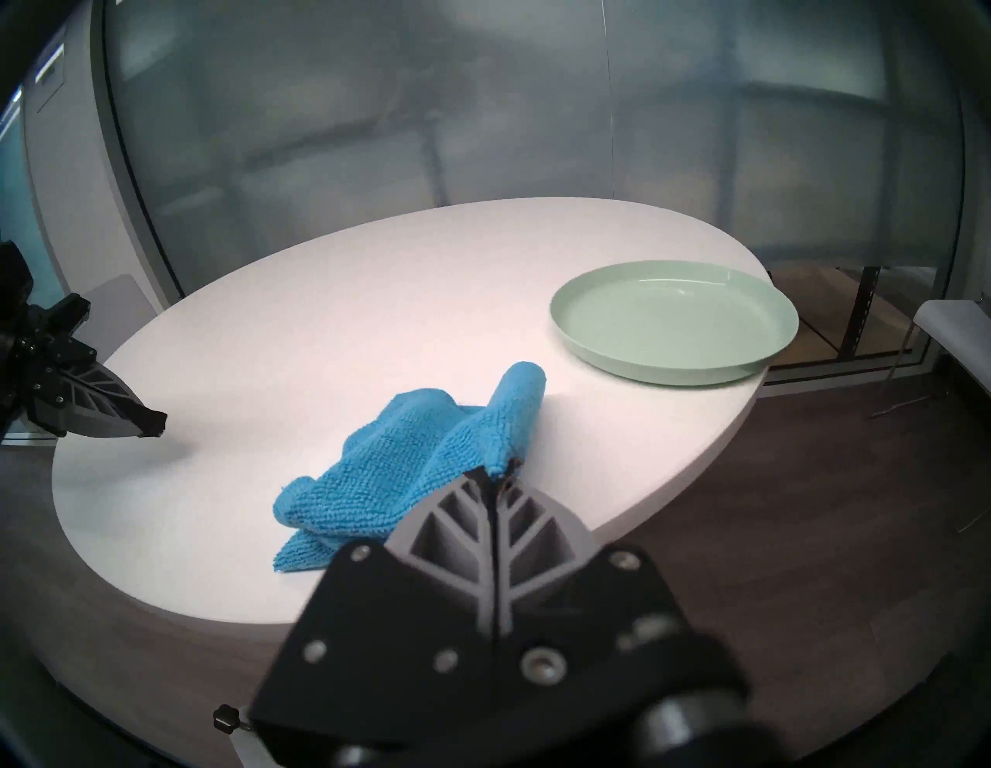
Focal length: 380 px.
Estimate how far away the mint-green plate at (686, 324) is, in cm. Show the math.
True size ≈ 17.6 cm
Opposite edges: (554, 323), (798, 323)
Size in pixels = 798 - 554 = 244 px
Distance = focal length × true size / size in pixels = 380 × 17.6 / 244 = 27.4 cm
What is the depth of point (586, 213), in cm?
62.7
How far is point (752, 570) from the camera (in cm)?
75.7
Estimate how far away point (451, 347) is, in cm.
31.9
